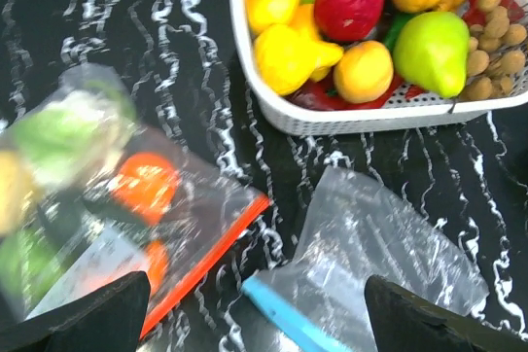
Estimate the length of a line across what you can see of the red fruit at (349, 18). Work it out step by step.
Physical span ~ 6.1 cm
Endpoints: (315, 18), (378, 18)
Apparent span = 378 - 315 = 63 px
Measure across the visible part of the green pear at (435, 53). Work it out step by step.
Physical span ~ 7.4 cm
Endpoints: (393, 50), (467, 56)
Apparent span = sqrt((467 - 393)**2 + (56 - 50)**2) = 74 px
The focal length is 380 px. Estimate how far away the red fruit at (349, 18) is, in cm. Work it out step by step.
Distance from the camera = focal length * physical span / apparent span = 380 * 6.1 / 63 = 36.8 cm
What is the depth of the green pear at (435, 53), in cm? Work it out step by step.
Distance from the camera = focal length * physical span / apparent span = 380 * 7.4 / 74 = 38.0 cm
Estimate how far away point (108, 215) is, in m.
0.326
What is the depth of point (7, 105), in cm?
43.2
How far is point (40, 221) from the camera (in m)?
0.326
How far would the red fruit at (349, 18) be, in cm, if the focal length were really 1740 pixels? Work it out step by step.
Distance from the camera = focal length * physical span / apparent span = 1740 * 6.1 / 63 = 168.5 cm
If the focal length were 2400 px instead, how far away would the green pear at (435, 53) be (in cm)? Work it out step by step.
Distance from the camera = focal length * physical span / apparent span = 2400 * 7.4 / 74 = 240.0 cm
